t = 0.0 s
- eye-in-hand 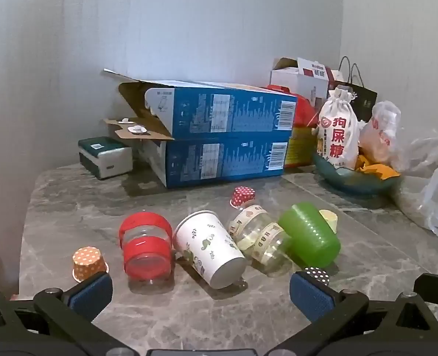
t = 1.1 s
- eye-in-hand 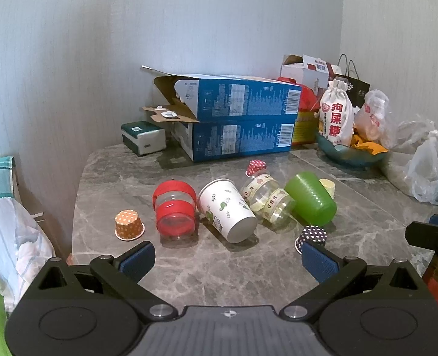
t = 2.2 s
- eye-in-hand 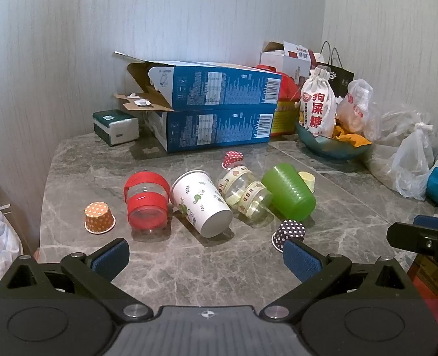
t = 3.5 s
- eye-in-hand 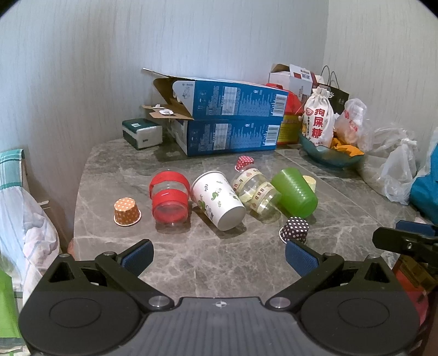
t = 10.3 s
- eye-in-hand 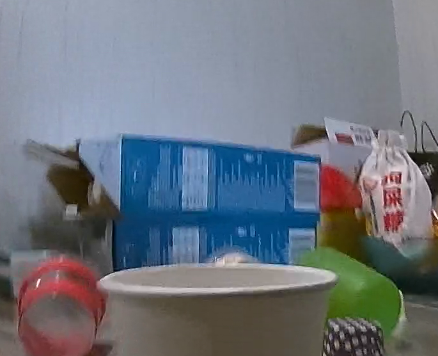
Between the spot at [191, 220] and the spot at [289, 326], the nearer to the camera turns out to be the spot at [289, 326].
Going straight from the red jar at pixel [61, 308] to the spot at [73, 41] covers 65.3 cm.
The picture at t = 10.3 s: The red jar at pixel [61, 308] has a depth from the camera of 30.2 cm.
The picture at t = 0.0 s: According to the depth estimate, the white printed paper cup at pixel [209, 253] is 30.3 cm from the camera.
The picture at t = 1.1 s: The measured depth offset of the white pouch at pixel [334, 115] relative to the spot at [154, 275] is 28.6 cm.
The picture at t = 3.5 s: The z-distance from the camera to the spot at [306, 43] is 76.1 cm.
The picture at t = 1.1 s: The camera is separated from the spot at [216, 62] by 71.6 cm.
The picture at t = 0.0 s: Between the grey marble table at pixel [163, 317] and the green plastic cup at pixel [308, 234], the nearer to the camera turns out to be the grey marble table.
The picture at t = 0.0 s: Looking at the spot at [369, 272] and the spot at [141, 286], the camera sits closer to the spot at [141, 286].
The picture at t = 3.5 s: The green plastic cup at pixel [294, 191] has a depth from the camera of 34.7 cm.
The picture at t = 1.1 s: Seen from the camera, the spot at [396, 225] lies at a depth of 35.9 cm.
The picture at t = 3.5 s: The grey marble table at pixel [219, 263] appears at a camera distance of 27.1 cm.
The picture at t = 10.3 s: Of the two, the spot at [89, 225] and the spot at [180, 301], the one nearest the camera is the spot at [180, 301].
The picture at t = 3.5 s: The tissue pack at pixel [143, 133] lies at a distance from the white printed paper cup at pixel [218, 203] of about 38.0 cm.
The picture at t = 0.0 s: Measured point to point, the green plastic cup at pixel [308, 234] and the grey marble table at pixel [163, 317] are 21.8 cm apart.
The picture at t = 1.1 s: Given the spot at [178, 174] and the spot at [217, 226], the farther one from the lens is the spot at [178, 174].
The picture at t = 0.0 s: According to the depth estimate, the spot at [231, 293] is 31.2 cm from the camera.
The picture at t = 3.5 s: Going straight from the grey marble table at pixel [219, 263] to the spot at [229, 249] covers 3.0 cm.
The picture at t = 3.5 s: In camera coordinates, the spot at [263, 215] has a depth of 36.7 cm.
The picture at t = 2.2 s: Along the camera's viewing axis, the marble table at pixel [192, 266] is 28.5 cm out.
